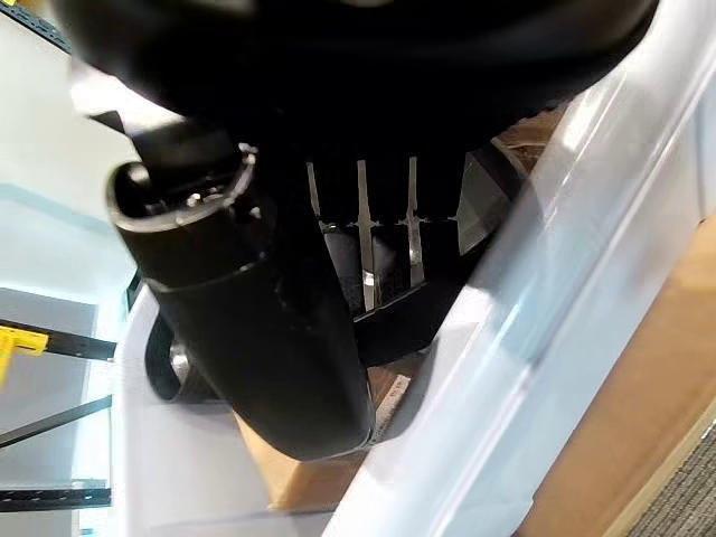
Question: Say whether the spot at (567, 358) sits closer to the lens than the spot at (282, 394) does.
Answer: No

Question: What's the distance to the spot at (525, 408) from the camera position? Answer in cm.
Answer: 12 centimeters

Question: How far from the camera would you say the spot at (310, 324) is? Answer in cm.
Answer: 7 centimeters

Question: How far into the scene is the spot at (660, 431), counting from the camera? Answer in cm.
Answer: 18 centimeters

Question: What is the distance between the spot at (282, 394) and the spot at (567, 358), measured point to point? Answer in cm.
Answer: 10 centimeters

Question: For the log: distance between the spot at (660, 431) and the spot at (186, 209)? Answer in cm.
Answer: 25 centimeters

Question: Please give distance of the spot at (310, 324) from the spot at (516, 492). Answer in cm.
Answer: 14 centimeters

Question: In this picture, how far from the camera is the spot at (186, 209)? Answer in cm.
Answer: 5 centimeters

